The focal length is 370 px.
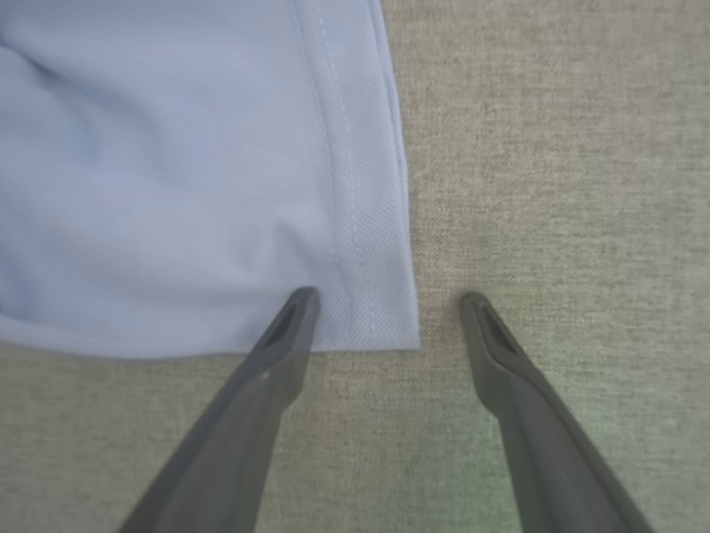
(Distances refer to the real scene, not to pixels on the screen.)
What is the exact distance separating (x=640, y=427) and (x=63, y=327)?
0.529 feet

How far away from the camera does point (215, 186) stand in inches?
4.12

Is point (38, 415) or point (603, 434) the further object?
point (38, 415)

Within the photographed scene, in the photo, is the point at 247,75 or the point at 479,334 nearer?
the point at 479,334

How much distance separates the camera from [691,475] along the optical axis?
0.083 meters

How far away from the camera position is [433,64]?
0.096 metres

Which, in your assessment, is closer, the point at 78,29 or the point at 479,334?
the point at 479,334

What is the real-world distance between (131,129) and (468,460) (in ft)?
0.431

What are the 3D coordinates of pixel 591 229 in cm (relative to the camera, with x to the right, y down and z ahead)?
(6.0, -0.9, 8.8)

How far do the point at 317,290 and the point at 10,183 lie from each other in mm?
99

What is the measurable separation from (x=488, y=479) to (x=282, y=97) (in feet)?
0.382

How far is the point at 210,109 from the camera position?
4.13 inches

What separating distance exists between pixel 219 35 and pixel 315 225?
0.062 m

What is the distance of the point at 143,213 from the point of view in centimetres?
10.5

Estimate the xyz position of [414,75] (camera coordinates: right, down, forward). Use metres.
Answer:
(0.016, -0.051, 0.096)

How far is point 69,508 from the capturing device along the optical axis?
0.110m

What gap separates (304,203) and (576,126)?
74 millimetres

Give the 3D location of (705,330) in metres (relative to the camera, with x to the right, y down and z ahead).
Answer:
(0.087, 0.016, 0.083)

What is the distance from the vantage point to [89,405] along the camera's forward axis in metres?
0.109

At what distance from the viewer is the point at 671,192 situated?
3.38 inches

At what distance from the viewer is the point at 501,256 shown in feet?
0.299
